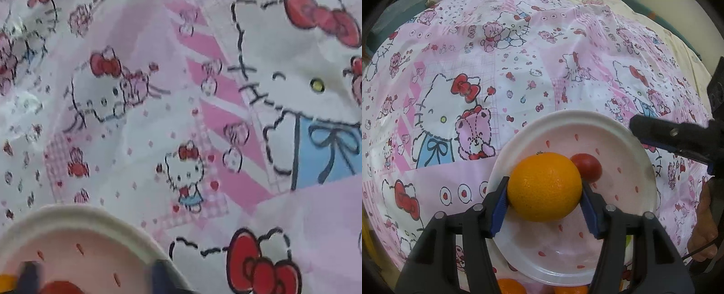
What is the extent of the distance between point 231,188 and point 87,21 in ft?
0.64

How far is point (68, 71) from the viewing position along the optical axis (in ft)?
0.69

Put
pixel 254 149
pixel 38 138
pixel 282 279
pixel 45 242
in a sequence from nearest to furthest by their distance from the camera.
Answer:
pixel 282 279 → pixel 254 149 → pixel 45 242 → pixel 38 138

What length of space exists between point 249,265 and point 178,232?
0.04 meters

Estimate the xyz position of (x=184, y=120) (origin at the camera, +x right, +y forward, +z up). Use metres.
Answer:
(0.002, 0.175, 0.016)

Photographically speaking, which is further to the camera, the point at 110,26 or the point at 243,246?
the point at 110,26

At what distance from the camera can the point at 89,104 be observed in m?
0.19

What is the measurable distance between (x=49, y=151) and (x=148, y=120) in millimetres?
74

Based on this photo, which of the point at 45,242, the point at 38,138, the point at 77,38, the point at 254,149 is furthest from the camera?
the point at 77,38

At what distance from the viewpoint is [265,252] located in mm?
127

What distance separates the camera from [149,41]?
20.7cm

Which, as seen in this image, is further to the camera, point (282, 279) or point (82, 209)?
point (82, 209)

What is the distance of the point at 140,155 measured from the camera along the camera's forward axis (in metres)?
0.18

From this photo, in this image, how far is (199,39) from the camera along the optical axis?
19.6 cm

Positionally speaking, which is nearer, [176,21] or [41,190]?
[41,190]

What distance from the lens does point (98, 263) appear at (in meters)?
0.16

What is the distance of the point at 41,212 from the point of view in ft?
0.54

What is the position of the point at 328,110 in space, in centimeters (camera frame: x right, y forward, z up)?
(8.1, 14.1, 2.3)

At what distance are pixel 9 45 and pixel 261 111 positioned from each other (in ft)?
0.85

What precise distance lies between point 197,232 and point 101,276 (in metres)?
0.07

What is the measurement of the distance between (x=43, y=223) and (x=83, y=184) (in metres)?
0.04

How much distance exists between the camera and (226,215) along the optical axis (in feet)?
0.47

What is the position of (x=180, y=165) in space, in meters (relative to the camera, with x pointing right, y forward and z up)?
(0.000, 0.163, -0.010)
